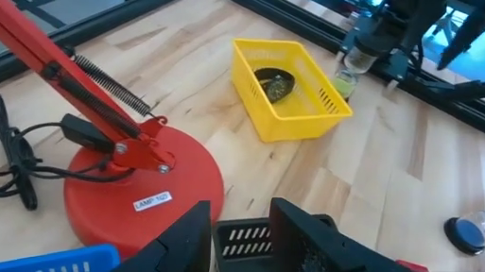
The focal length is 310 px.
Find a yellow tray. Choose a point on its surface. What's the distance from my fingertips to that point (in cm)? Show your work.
Where the fingertips would meet: pixel (244, 211), depth ≈ 11.0 cm
Yellow tray: pixel (301, 117), depth ≈ 35.1 cm
Ahead = object depth - fingertip depth = 35.1 - 11.0 = 24.1 cm
Right of the fingertips ≈ 8.8 cm
Down from the fingertips ≈ -6.5 cm
Straight-line distance = sqrt(ahead^2 + right^2 + down^2) = sqrt(24.1^2 + 8.8^2 + (-6.5)^2) = 26.5 cm
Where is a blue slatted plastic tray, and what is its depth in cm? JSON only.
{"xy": [93, 260], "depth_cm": 20.6}
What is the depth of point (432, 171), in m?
0.43
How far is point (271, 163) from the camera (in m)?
0.37
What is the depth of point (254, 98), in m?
0.38
